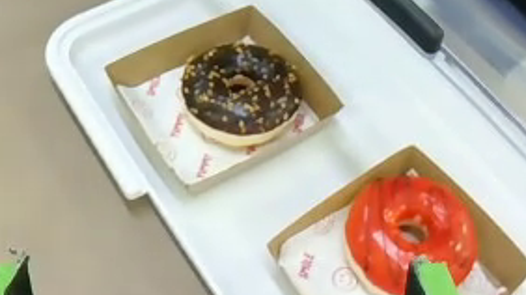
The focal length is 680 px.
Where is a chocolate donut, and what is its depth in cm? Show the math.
Location: (239, 90)
Opposite edges: (187, 108), (299, 79)
Size in the image = √((299 - 187)² + (108 - 79)²) = 116 px
Real size ≈ 9.0 cm
Depth = focal length × real size / size in the image = 680 × 9.0 / 116 = 52.8 cm
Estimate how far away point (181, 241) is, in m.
0.449
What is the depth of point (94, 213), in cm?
48.7
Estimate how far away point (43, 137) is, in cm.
52.7
